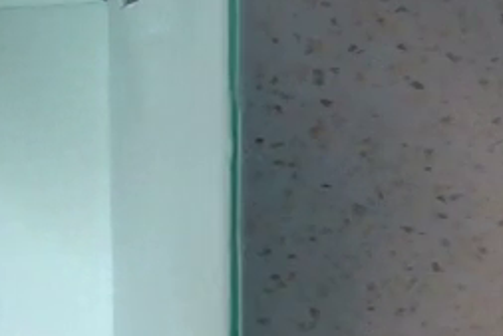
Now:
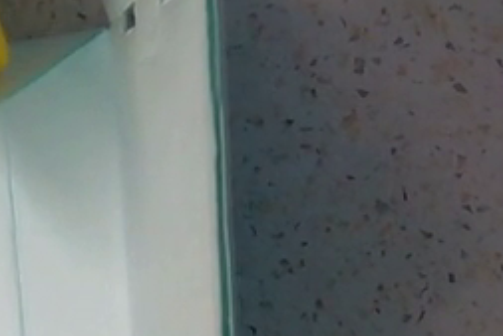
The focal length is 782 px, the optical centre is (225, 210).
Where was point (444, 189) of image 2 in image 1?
[416, 184]
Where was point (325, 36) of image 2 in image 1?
[281, 53]
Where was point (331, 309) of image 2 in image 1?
[326, 315]
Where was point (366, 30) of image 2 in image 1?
[320, 42]
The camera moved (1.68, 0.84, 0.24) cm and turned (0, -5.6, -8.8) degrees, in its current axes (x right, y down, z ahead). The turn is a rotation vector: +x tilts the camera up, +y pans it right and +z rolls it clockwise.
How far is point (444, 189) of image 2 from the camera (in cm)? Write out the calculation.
Same point in image 1: (416, 184)
Lens distortion: small
Without the rotation = (416, 184) rotated by (0, 5.6, 8.8) degrees = (501, 220)
Parallax in x = 501 - 444 = 57 px
Pixels from centre = 501 - 225 = 276 px
Depth = (focal length * move right - pixels from centre * move ahead) / parallax = (782 * 1.68 - 276 * 0.24) / 57 = (1313.76 - 66.24) / 57 = 1247.52 / 57 = 21.9 cm
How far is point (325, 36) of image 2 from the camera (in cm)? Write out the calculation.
Same point in image 1: (281, 53)
Lens distortion: small
Without the rotation = (281, 53) rotated by (0, 5.6, 8.8) degrees = (382, 67)
Parallax in x = 382 - 325 = 57 px
Pixels from centre = 382 - 225 = 157 px
Depth = (focal length * move right - pixels from centre * move ahead) / parallax = (782 * 1.68 - 157 * 0.24) / 57 = (1313.76 - 37.68) / 57 = 1276.08 / 57 = 22.4 cm
